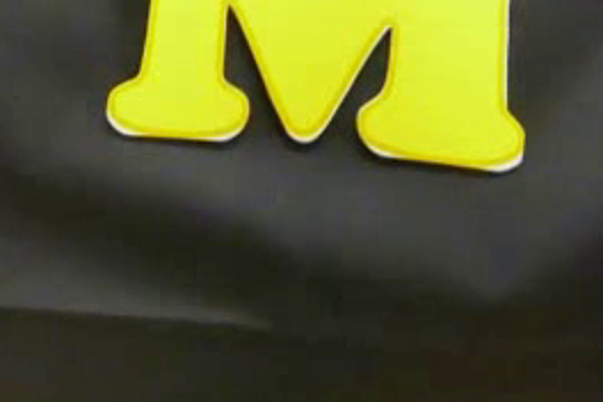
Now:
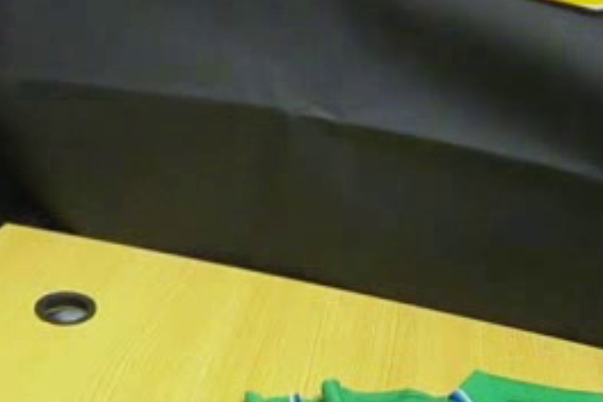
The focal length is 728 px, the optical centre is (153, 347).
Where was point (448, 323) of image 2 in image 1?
out of view
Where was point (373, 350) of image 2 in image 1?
out of view
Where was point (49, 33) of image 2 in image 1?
out of view
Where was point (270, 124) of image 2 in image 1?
out of view
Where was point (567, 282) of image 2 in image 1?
out of view
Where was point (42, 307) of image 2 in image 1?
out of view
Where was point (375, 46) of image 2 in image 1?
out of view
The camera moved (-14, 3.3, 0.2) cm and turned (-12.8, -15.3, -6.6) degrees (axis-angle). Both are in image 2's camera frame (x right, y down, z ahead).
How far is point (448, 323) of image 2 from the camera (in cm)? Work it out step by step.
Same point in image 1: out of view, so can't triangulate
Estimated depth ≈ 63.8 cm
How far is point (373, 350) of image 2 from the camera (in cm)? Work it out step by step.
Same point in image 1: out of view, so can't triangulate
Estimated depth ≈ 59.2 cm
